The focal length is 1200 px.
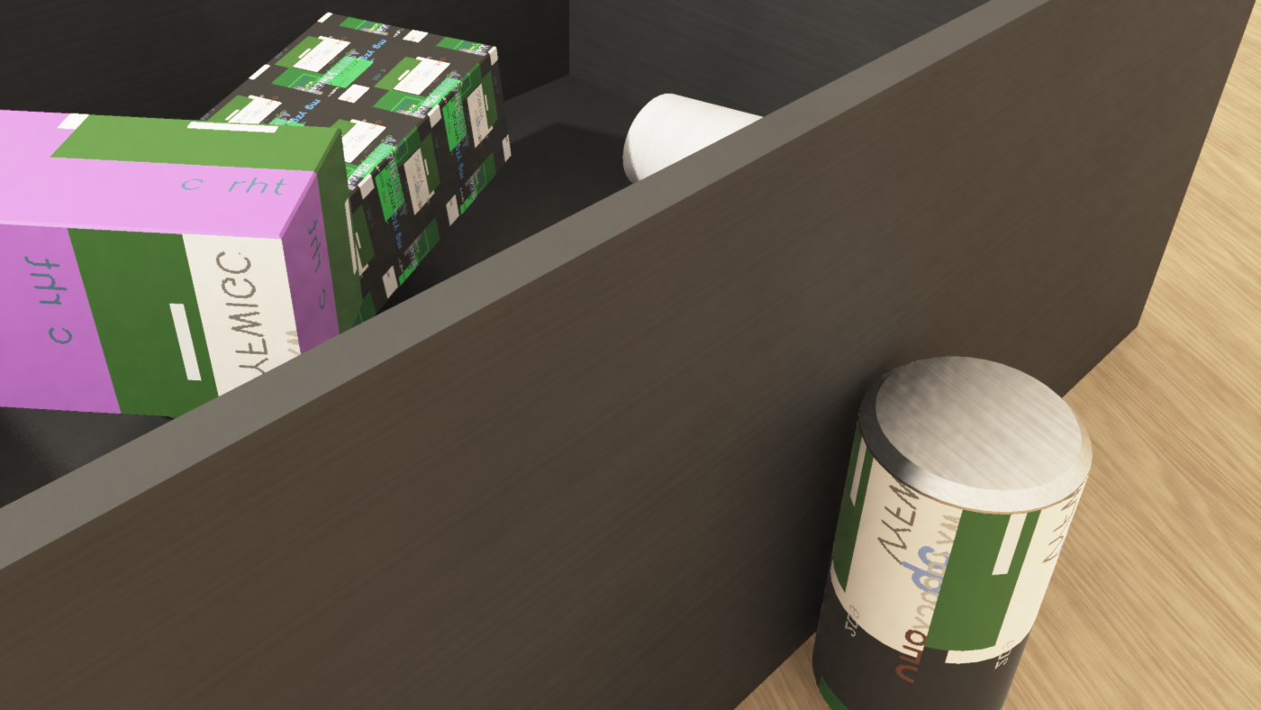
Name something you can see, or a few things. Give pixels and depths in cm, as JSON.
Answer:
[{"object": "can", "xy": [946, 535], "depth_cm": 33.0}]

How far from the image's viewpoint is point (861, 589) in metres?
0.36

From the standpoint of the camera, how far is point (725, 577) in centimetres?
35.1

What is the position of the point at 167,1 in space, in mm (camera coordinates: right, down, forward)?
(-216, -165, 559)

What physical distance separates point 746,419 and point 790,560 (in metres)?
0.09

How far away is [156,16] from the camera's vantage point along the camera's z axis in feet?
1.83

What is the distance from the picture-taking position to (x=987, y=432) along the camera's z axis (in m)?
0.34

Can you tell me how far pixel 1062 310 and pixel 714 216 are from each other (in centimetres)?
27.2

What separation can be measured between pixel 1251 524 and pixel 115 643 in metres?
0.45

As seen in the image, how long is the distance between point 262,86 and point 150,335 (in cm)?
20.2

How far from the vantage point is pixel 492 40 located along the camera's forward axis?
72.1cm

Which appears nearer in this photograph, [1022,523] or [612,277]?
[612,277]

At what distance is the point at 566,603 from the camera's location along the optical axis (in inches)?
11.32

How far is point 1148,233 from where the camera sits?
52.6 centimetres

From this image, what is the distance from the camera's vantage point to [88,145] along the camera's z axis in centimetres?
37.1

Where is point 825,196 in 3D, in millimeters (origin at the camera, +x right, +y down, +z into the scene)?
(47, -38, 291)

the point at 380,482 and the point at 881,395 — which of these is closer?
the point at 380,482

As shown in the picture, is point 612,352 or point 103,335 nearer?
point 612,352
